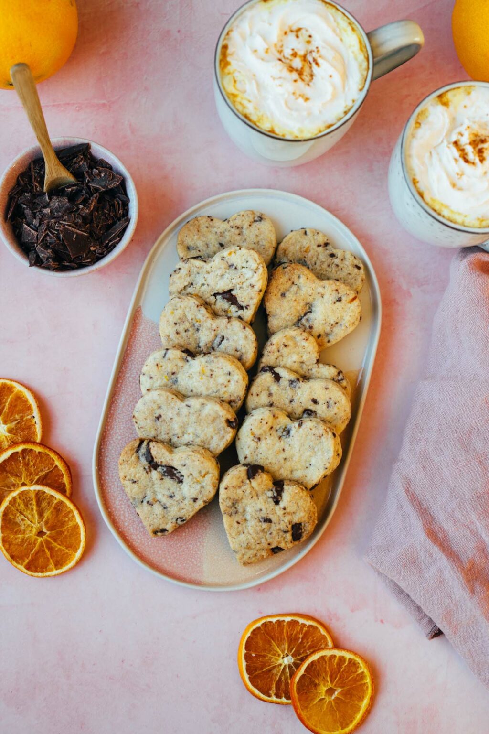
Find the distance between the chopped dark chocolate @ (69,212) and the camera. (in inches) 25.0 inches
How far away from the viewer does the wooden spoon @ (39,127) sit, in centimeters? 61.8 centimeters
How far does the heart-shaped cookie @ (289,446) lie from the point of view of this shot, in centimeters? 62.6 centimeters
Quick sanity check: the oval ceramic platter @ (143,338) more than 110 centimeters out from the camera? No
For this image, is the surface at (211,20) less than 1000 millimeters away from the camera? Yes
